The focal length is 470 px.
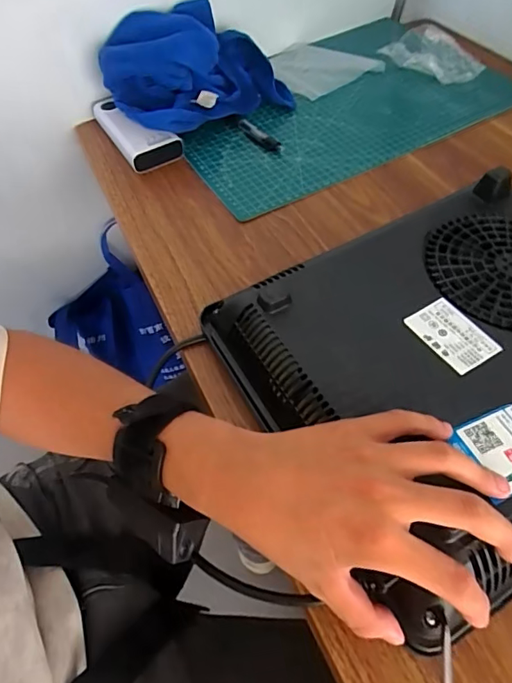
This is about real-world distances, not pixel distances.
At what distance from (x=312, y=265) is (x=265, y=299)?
0.057 metres

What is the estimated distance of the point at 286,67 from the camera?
26.27 inches

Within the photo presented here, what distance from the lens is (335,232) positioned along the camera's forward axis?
0.487 metres

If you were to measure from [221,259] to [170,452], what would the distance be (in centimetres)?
23.4

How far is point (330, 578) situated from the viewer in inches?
10.45

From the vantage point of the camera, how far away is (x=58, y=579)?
1.349 ft

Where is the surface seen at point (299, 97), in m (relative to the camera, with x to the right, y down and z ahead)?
(0.057, -0.331, 0.619)

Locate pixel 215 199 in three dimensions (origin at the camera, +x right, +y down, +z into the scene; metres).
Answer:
(-0.047, -0.163, 0.524)

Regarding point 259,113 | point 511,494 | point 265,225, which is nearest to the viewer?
point 511,494

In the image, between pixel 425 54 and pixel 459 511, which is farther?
pixel 425 54

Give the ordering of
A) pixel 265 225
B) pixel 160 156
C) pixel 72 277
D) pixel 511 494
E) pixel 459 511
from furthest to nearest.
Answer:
1. pixel 72 277
2. pixel 160 156
3. pixel 265 225
4. pixel 511 494
5. pixel 459 511

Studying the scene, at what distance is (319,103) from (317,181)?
15.2 centimetres

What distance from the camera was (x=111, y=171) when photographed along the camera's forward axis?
56.5cm

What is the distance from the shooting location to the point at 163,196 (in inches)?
20.93

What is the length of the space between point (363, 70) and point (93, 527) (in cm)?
67.8

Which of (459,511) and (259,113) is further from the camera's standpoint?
(259,113)

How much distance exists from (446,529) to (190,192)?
0.415 meters

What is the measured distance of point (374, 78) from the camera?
65.1 cm

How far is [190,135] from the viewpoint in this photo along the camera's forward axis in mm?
577

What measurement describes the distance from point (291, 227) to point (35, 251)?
581 mm

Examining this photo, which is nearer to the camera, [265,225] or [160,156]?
[265,225]

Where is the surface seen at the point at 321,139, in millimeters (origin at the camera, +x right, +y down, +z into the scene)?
(80, -254, 579)

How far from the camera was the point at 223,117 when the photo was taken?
0.582 metres
